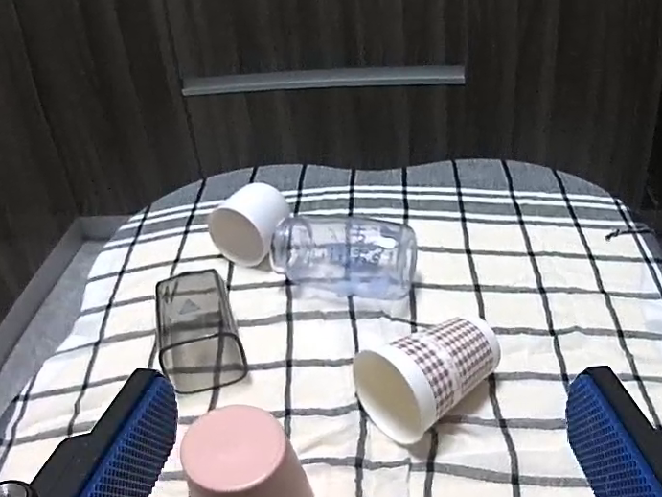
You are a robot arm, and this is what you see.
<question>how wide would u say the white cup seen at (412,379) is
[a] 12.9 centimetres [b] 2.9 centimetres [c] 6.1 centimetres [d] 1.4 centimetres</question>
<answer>[c]</answer>
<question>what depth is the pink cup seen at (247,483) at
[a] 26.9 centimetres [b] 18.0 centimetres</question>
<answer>[a]</answer>
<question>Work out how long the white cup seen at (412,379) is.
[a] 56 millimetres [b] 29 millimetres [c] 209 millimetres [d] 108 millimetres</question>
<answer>[d]</answer>
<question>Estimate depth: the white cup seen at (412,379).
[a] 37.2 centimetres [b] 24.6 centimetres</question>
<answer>[a]</answer>
